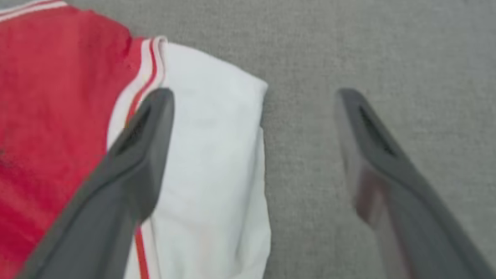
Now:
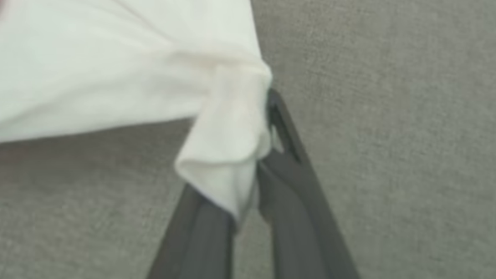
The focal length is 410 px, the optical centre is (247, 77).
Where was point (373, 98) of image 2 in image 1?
[341, 79]
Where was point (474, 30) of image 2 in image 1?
[405, 4]
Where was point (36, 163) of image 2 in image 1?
hidden
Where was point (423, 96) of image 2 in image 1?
[379, 67]
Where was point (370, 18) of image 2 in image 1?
[321, 16]
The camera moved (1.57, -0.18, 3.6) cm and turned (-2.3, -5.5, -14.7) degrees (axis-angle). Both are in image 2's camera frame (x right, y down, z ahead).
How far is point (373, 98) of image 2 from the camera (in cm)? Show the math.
Same point in image 1: (341, 79)
Lens distortion: small
With the camera's turn undone = (341, 79) rotated by (2.3, 5.5, 14.7) degrees = (381, 92)
Parallax in x = 381 − 373 = 8 px, too small to triangulate
Depth by eye ≈ 20.3 cm
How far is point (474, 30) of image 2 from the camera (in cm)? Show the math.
Same point in image 1: (405, 4)
Lens distortion: small
With the camera's turn undone = (405, 4) rotated by (2.3, 5.5, 14.7) degrees = (469, 33)
Parallax in x = 469 − 474 = -5 px, too small to triangulate
Depth by eye ≈ 23.3 cm
